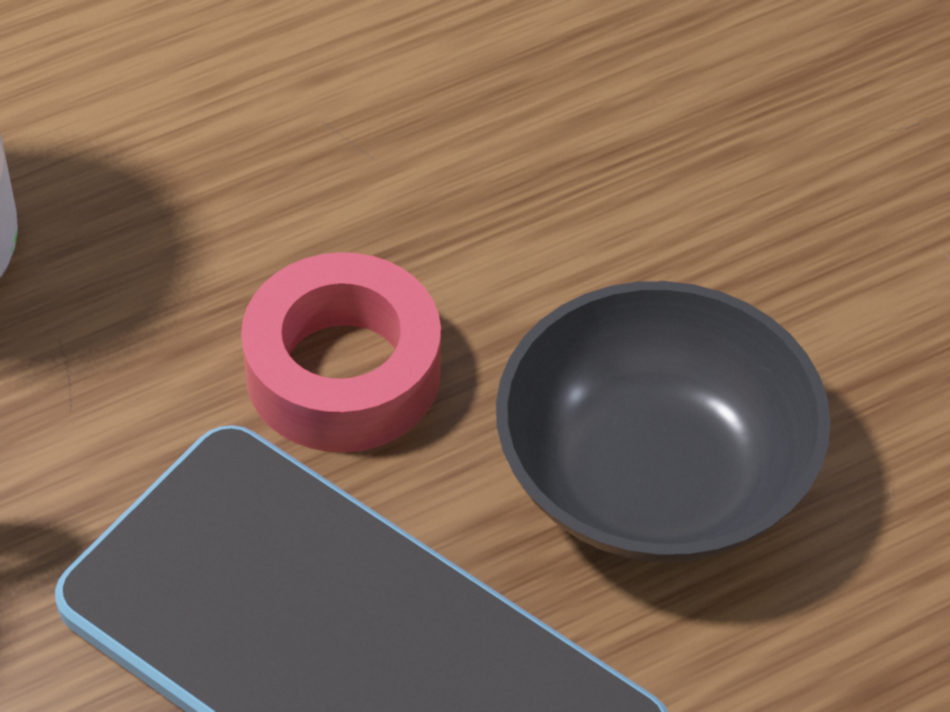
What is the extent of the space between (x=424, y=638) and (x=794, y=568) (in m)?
0.10

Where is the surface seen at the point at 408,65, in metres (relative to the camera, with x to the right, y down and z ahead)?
(-0.020, -0.087, 0.817)

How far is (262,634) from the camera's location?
0.69 metres

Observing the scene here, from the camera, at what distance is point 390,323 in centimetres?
74.7

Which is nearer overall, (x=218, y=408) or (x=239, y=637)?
(x=239, y=637)

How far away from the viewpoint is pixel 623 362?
2.428 ft

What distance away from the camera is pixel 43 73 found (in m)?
0.81

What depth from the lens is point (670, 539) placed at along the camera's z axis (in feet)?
2.34

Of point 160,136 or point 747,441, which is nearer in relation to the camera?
point 747,441

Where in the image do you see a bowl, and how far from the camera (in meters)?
[663, 420], 0.736 meters

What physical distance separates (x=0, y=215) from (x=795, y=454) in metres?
0.23

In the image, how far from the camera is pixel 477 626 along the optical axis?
0.69 m

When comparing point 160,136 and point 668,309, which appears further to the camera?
point 160,136

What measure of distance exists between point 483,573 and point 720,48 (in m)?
0.20

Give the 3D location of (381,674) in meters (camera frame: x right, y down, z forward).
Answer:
(-0.023, 0.079, 0.684)

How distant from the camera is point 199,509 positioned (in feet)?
2.34

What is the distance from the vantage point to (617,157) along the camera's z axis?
796 millimetres

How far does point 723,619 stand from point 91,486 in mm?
170
